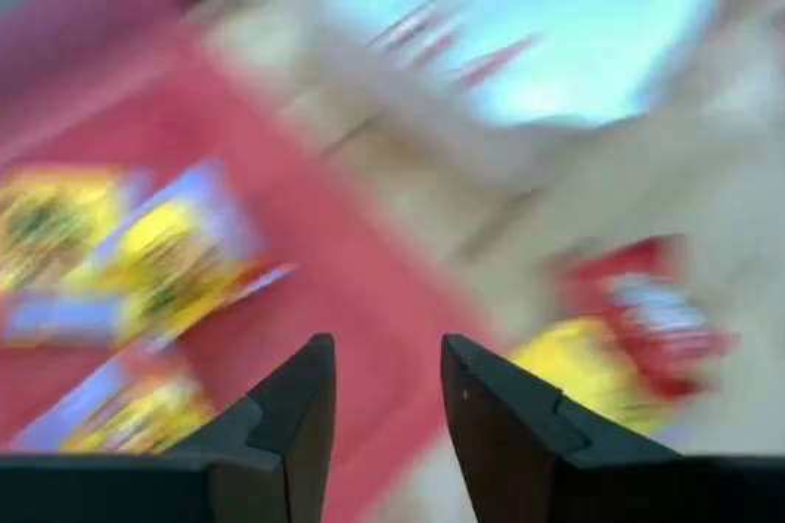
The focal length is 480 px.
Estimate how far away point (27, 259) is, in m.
0.222
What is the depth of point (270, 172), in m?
0.270
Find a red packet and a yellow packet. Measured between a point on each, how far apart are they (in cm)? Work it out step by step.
Red packet: pixel (623, 288), depth ≈ 25.1 cm
Yellow packet: pixel (564, 356), depth ≈ 23.5 cm
Gap across the image ≈ 5.1 cm
Depth gap = 25.1 − 23.5 = 1.6 cm
Distance = √(gap across the image² + depth gap²) = √(5.1² + 1.6²) = 5.3 cm
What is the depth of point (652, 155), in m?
0.307
